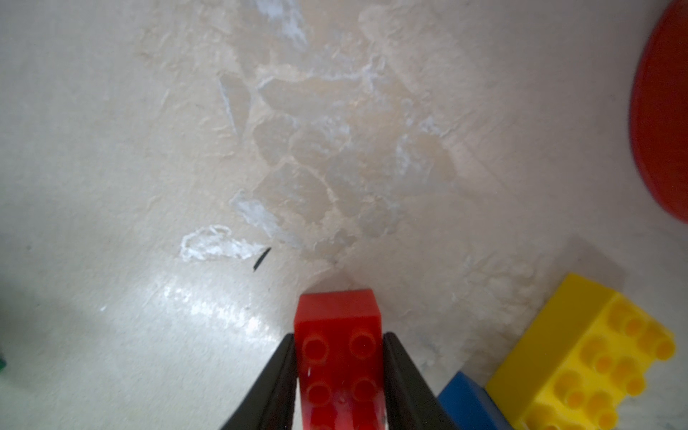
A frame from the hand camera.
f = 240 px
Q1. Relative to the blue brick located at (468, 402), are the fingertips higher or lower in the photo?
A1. The fingertips are higher in the photo.

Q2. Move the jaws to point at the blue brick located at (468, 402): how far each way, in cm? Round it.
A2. Approximately 5 cm right and 2 cm down.

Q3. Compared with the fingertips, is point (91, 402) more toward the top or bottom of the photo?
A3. Point (91, 402) is closer to the bottom edge than the fingertips.

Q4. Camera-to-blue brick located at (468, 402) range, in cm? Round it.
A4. Estimated at 10 cm.

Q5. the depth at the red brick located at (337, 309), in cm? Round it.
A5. Depth: 9 cm.

